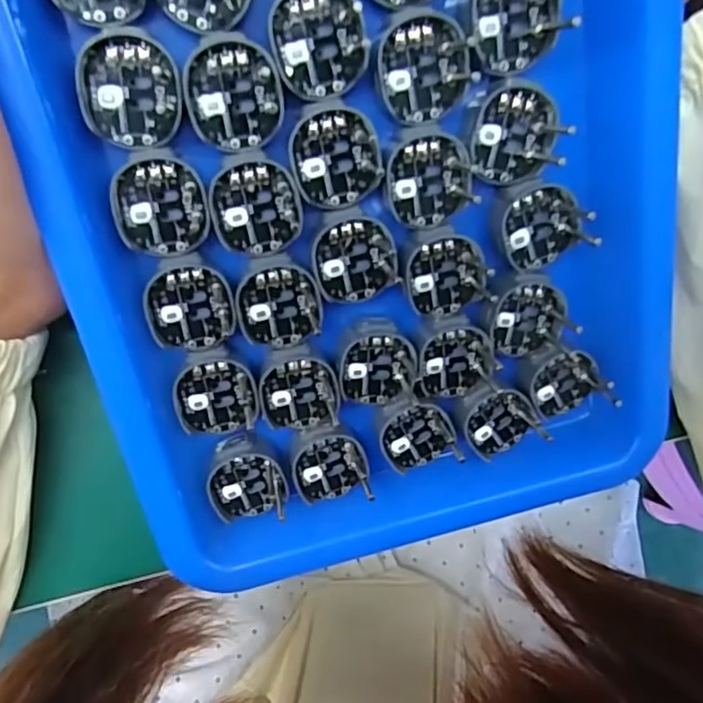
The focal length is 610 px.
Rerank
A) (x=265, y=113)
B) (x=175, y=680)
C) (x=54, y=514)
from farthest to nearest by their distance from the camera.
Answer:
(x=175, y=680) → (x=54, y=514) → (x=265, y=113)

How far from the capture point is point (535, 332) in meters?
0.206

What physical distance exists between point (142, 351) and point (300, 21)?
0.100 m

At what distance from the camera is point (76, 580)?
218mm

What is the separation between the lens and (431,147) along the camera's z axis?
0.585 feet

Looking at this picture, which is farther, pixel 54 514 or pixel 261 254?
pixel 54 514

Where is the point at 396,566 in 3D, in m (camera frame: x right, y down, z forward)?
(0.029, 0.136, 0.386)

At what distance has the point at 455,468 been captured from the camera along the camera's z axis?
226mm

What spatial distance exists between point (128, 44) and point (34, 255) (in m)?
0.059

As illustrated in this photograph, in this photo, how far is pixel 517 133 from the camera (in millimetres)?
181

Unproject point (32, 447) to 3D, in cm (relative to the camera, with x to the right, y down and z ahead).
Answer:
(-10.1, 3.0, 19.3)

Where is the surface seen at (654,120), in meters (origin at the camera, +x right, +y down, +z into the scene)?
(0.085, -0.065, 0.170)

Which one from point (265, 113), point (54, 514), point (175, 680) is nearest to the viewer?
point (265, 113)

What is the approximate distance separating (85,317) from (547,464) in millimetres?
163

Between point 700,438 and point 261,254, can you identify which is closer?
point 261,254

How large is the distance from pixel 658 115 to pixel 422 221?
0.071 meters

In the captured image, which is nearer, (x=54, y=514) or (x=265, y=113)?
(x=265, y=113)

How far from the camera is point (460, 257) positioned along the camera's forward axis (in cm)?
19.1

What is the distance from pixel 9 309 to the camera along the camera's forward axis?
0.536ft

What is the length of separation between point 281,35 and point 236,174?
3.8 cm

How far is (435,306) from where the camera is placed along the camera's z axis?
0.195 meters

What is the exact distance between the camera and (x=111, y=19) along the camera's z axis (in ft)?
0.507
